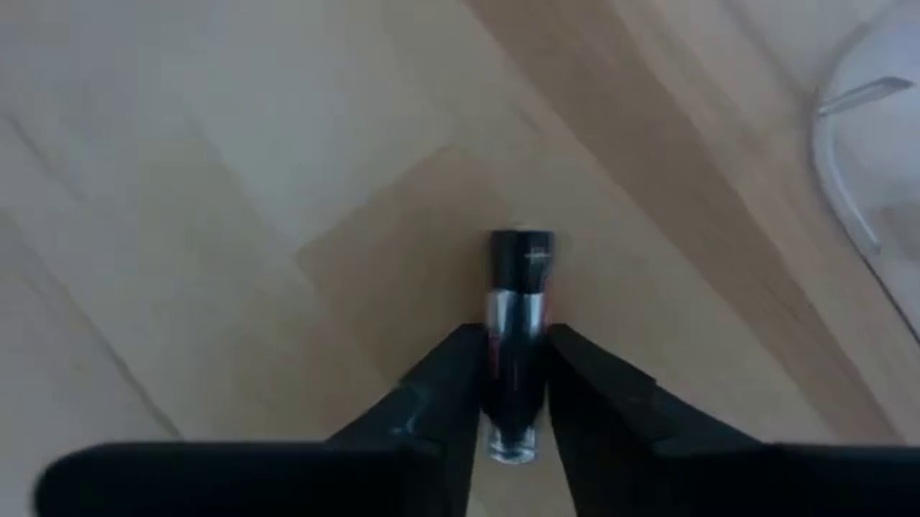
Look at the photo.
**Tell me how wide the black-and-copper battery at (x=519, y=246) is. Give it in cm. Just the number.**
1.1

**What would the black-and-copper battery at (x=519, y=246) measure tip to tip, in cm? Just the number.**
4.7

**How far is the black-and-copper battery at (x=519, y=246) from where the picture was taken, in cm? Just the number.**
9.0

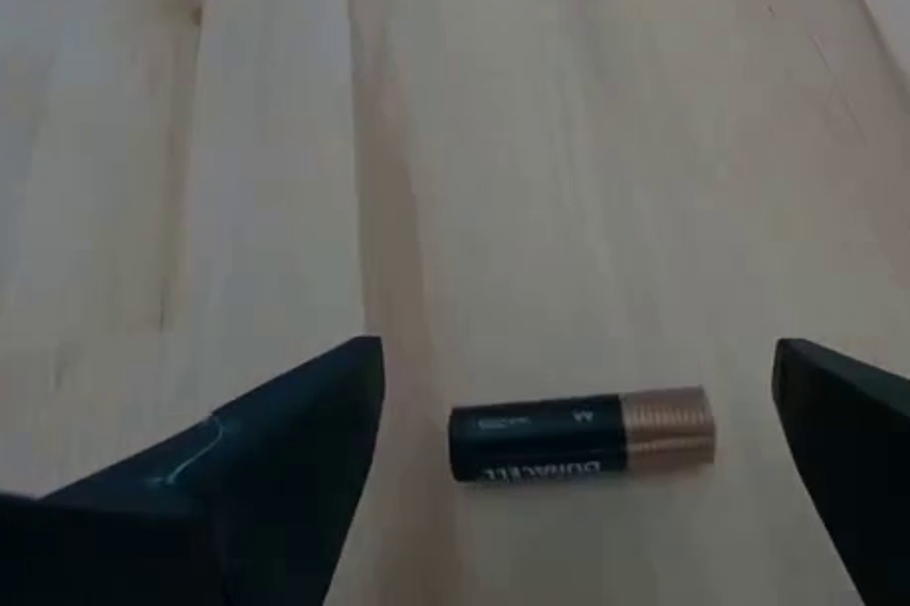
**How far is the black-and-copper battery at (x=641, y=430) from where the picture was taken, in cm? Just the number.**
11.7

